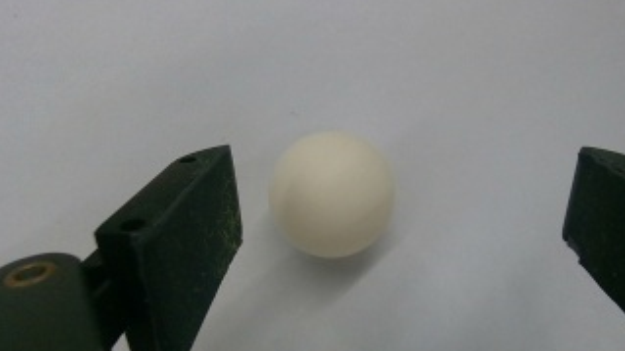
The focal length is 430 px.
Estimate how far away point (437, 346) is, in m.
0.14
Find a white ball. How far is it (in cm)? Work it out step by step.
Location: (332, 187)
Edge pixels: (331, 132), (331, 257)
Apparent size = 257 - 132 = 125 px
Real size ≈ 3.8 cm
Depth = focal length × real size / apparent size = 430 × 3.8 / 125 = 13.1 cm
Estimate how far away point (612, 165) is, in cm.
9.2
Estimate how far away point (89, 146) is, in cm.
14.9
